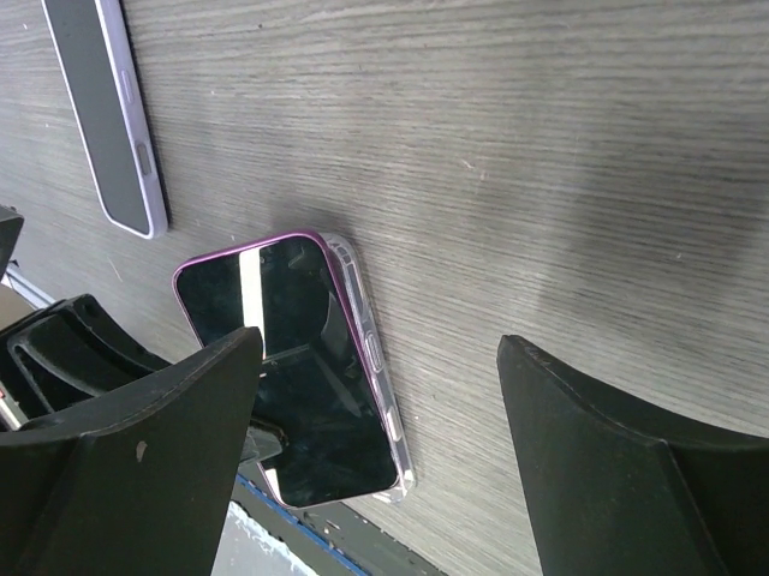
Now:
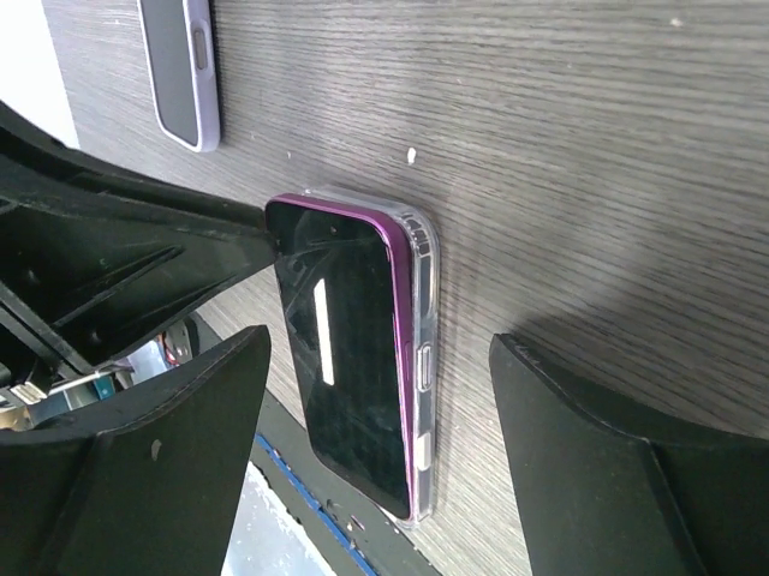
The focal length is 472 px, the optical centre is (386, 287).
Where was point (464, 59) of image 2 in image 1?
[355, 177]
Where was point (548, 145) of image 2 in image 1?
[416, 231]
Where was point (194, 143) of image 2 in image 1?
[145, 232]
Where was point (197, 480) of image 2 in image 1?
on the gripper
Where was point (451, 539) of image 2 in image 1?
[406, 514]
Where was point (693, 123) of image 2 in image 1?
[490, 219]
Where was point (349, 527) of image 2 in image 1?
[326, 531]
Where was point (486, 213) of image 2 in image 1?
[386, 274]
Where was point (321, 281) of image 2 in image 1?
moved
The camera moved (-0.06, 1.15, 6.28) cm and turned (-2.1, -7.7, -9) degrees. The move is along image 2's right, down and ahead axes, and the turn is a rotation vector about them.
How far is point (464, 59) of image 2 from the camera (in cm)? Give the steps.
Same point in image 1: (355, 177)
Lens distortion: small
With the camera's turn undone = (355, 177) rotated by (2.1, 7.7, 9) degrees = (437, 160)
Parallax in y = 160 − 59 = 101 px
Pixels from centre = 160 − 287 = -127 px
Depth = (focal length × move down − pixels from centre × move ahead) ÷ parallax = (472 × 1.15 − (-127) × 6.28) ÷ 101 = (542.8 − (-797.56)) ÷ 101 = 1340.36 ÷ 101 = 13.3 cm
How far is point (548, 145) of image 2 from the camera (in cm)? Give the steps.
Same point in image 1: (416, 231)
Lens distortion: small
With the camera's turn undone = (416, 231) rotated by (2.1, 7.7, 9) degrees = (491, 223)
Parallax in y = 223 − 145 = 78 px
Pixels from centre = 223 − 287 = -64 px
Depth = (focal length × move down − pixels from centre × move ahead) ÷ parallax = (472 × 1.15 − (-64) × 6.28) ÷ 78 = (542.8 − (-401.92)) ÷ 78 = 944.72 ÷ 78 = 12.1 cm
